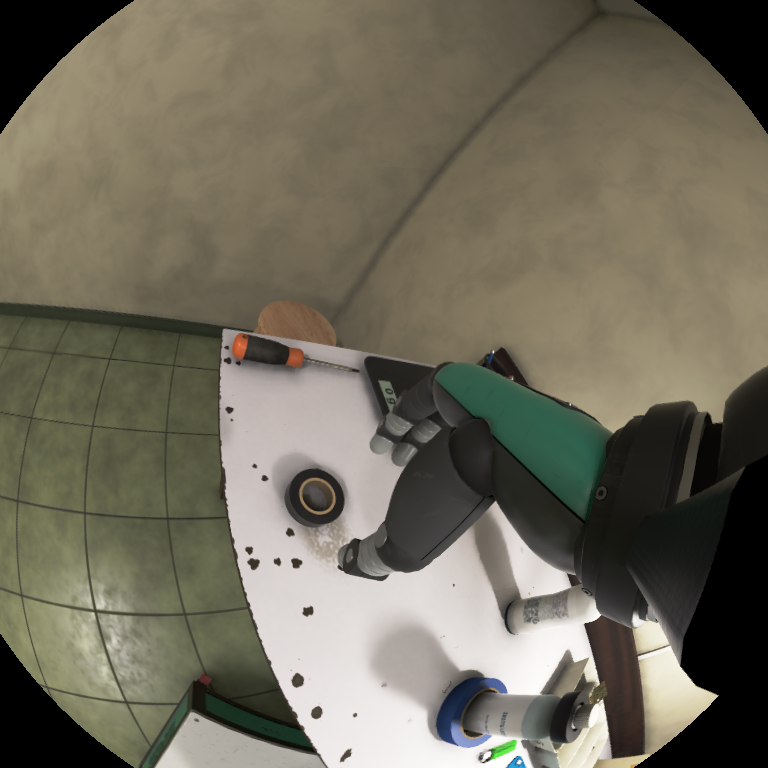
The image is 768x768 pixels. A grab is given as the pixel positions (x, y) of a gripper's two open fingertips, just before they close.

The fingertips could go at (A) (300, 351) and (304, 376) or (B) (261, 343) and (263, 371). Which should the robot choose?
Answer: B

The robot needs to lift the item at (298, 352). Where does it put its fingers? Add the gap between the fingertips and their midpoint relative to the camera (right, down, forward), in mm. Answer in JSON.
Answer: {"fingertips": [[246, 376], [280, 341]], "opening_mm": 89, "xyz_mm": [-162, -36, 348]}

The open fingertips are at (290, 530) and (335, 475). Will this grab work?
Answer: Yes

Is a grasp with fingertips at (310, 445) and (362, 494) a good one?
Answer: No

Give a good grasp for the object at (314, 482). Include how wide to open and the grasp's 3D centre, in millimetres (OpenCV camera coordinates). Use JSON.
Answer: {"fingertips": [[289, 469], [337, 529]], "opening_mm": 83, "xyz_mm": [-77, 125, 273]}

